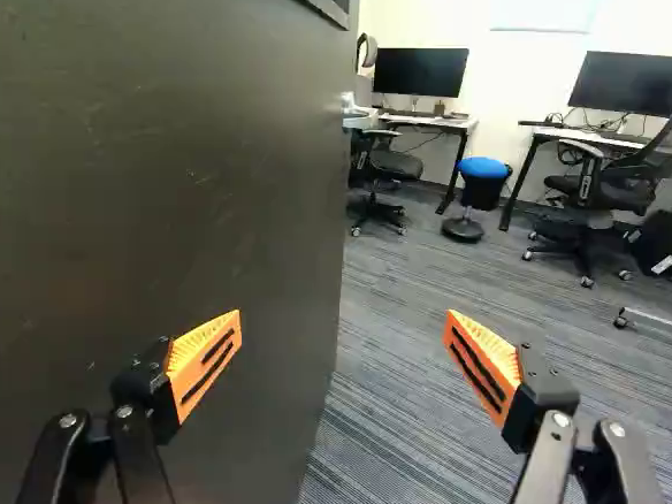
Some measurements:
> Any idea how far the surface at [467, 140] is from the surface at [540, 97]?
I get 62.3 centimeters.
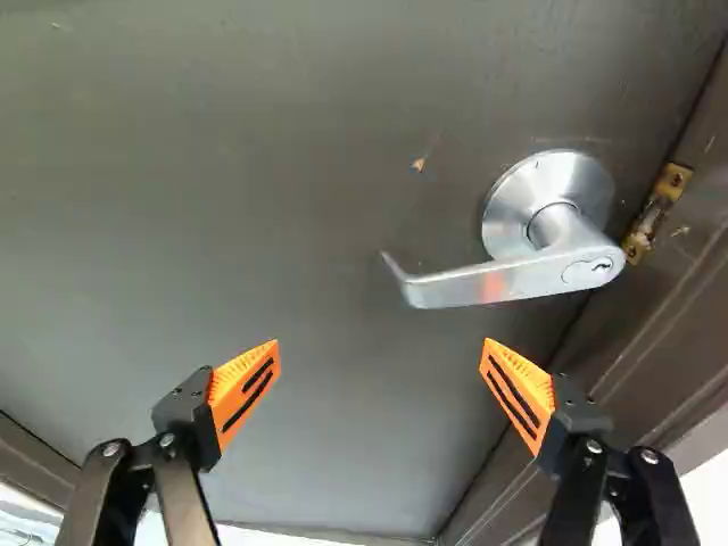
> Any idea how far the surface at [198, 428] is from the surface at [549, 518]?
I get 12.9 centimeters.
